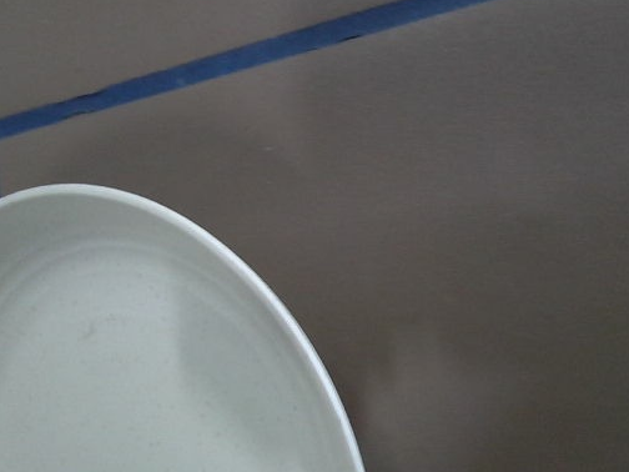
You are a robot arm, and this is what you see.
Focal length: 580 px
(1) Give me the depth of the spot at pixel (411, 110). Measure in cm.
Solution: From the viewpoint of this photo, the spot at pixel (411, 110) is 23.2 cm away.
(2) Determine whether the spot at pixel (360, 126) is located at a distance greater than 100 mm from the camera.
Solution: Yes.
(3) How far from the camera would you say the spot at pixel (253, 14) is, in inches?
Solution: From the viewpoint of this photo, the spot at pixel (253, 14) is 9.8 in away.
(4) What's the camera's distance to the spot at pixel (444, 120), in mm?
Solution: From the viewpoint of this photo, the spot at pixel (444, 120) is 228 mm away.
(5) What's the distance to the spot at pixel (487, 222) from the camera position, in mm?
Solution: The z-distance from the camera to the spot at pixel (487, 222) is 225 mm.
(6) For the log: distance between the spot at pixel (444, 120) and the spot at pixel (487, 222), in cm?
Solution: Going straight from the spot at pixel (444, 120) to the spot at pixel (487, 222) covers 4.4 cm.
